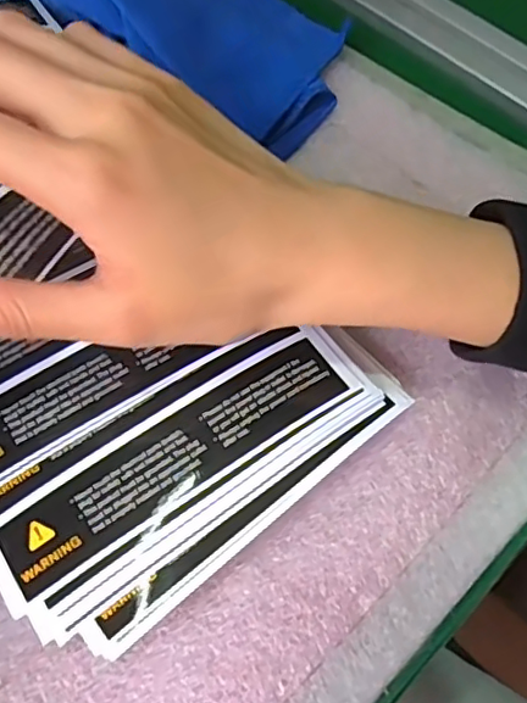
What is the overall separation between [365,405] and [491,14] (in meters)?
1.008

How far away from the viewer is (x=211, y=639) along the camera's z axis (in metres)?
0.219

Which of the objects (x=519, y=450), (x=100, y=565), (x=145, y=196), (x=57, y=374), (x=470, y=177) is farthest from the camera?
(x=470, y=177)

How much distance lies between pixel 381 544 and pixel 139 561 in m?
0.082

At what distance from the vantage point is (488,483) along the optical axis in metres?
0.253

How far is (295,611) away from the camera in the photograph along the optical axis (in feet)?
0.729

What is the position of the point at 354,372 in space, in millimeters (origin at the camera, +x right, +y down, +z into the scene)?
(32, 7, 239)

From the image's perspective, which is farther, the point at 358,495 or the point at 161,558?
the point at 358,495

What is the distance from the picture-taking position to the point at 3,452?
0.724 feet

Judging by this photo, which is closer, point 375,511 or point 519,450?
point 375,511

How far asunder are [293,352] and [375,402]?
33mm

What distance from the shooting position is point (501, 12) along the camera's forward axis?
3.364 ft

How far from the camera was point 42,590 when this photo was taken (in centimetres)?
20.4

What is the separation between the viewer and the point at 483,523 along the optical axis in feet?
0.814

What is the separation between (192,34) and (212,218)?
17.6cm

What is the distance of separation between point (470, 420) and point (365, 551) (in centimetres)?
6.7

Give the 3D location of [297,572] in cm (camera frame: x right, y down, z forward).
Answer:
(1.1, 7.4, 22.8)

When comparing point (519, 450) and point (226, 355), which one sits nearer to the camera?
point (226, 355)

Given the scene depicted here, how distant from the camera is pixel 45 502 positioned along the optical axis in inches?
8.42

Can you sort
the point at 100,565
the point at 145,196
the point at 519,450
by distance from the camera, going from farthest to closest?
the point at 519,450
the point at 100,565
the point at 145,196

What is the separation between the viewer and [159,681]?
0.701ft

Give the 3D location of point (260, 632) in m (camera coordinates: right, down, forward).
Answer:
(-0.001, 0.090, 0.219)

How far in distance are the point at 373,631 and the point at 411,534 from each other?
0.035 metres
